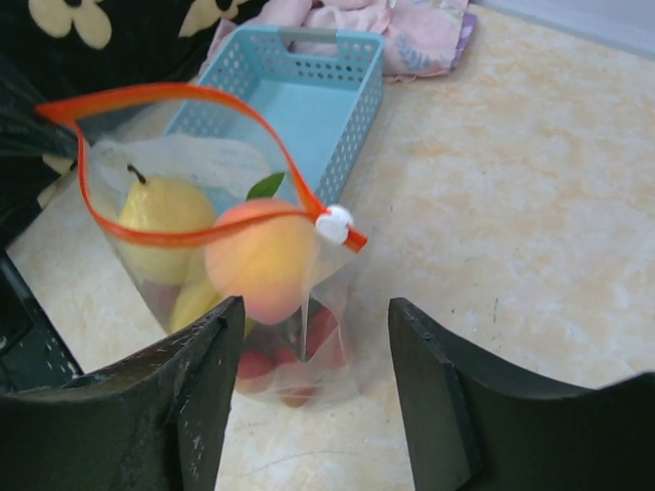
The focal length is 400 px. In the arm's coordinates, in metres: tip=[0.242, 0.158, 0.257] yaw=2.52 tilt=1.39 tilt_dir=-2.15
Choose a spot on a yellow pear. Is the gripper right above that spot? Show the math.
Yellow pear: pixel (160, 204)
Where the gripper would land: (372, 403)
Error right in the image ≈ -0.123 m
Error up in the image ≈ 0.103 m
Image right, in the arm's axes = (cos(yaw), sin(yaw)) = (cos(2.52), sin(2.52)) = (-0.813, 0.582)
Image up, in the arm's axes = (-sin(yaw), cos(yaw)) = (-0.582, -0.813)
Move = error right × image right + error up × image up = -0.123 × (-0.813, 0.582) + 0.103 × (-0.582, -0.813) = (0.040, -0.155) m
New position = tip + move = (0.242, 0.158) + (0.040, -0.155) = (0.282, 0.003) m
Distance to move = √(0.040² + (-0.155)²) = 0.160 m
Lined up (within 0.02 m)? 0.160 ≥ 0.02, so no
